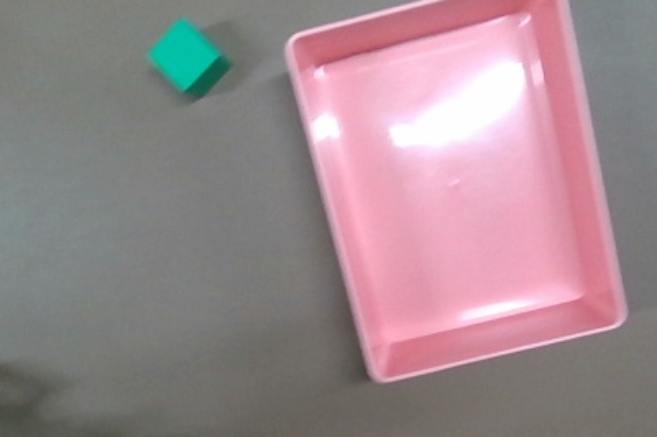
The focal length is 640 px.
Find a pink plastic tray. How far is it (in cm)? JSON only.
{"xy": [444, 107], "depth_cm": 64.7}
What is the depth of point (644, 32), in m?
0.629
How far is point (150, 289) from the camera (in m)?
0.685
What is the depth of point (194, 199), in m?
0.666
